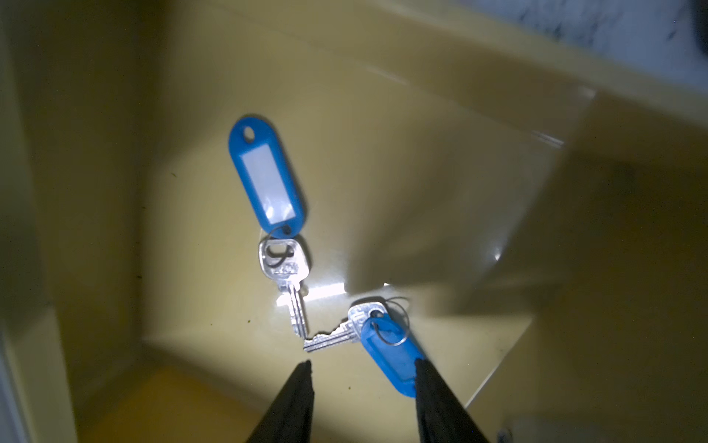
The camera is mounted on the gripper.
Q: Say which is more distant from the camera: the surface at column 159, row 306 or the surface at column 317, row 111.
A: the surface at column 159, row 306
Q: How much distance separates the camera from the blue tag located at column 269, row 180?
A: 0.106 m
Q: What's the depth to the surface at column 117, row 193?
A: 0.115 m
